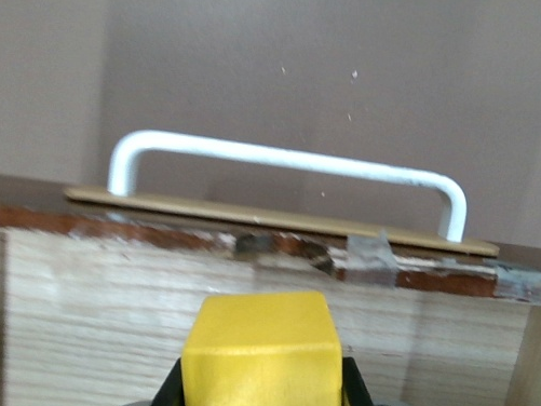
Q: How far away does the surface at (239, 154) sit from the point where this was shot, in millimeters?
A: 189 millimeters.
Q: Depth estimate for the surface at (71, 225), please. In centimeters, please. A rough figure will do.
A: 16 centimeters from the camera.
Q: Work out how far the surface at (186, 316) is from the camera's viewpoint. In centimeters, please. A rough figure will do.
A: I'd estimate 23 centimeters.
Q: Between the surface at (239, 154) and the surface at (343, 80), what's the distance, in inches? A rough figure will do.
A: Looks like 7 inches.
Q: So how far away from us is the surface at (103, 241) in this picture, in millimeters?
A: The depth is 159 millimeters.
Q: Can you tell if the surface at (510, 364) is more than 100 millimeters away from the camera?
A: yes
